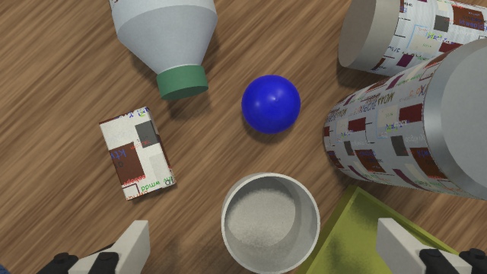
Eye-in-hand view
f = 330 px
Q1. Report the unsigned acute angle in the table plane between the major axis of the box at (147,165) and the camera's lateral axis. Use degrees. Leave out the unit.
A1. 70

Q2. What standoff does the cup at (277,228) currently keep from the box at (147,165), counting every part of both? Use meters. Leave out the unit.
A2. 0.035

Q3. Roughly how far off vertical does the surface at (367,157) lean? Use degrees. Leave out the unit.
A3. 0

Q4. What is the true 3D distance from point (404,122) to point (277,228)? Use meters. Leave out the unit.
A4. 0.126

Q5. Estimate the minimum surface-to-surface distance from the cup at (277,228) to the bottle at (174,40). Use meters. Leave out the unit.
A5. 0.061

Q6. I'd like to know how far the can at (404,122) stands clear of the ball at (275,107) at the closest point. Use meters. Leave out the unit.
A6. 0.024

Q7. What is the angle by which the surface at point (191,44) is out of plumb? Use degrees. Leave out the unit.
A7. 43

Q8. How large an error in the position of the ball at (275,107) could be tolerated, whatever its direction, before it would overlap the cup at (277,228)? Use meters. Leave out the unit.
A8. 0.026

